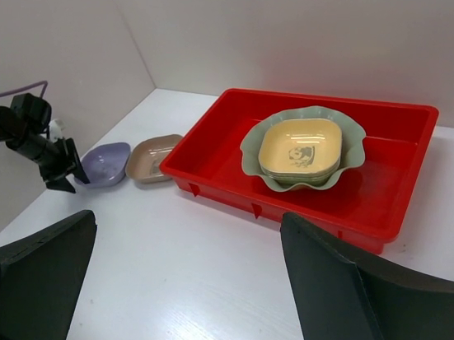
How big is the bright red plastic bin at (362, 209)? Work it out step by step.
Physical size ≈ 42.8 cm
Opposite edges: (200, 119), (414, 183)
Size in the image = sqrt((414 - 200)^2 + (183 - 119)^2) = 223 px
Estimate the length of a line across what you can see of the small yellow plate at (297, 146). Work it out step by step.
Physical size ≈ 14.4 cm
Opposite edges: (261, 146), (340, 146)
Size in the image = 340 - 261 = 79 px
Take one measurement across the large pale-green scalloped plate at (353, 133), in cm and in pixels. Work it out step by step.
Physical size ≈ 21.1 cm
Opposite edges: (241, 151), (362, 146)
Size in the image = sqrt((362 - 241)^2 + (151 - 146)^2) = 121 px
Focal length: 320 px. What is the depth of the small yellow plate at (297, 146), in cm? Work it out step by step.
Distance = focal length * physical size / size in the image = 320 * 14.4 / 79 = 58.3 cm
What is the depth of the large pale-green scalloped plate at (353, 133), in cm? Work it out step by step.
Distance = focal length * physical size / size in the image = 320 * 21.1 / 121 = 55.8 cm
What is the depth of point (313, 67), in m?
0.677
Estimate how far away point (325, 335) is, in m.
0.096
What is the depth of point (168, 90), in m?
1.038
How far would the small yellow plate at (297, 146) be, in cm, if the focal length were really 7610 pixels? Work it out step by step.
Distance = focal length * physical size / size in the image = 7610 * 14.4 / 79 = 1387.1 cm
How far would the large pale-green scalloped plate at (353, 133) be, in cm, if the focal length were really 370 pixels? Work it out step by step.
Distance = focal length * physical size / size in the image = 370 * 21.1 / 121 = 64.5 cm
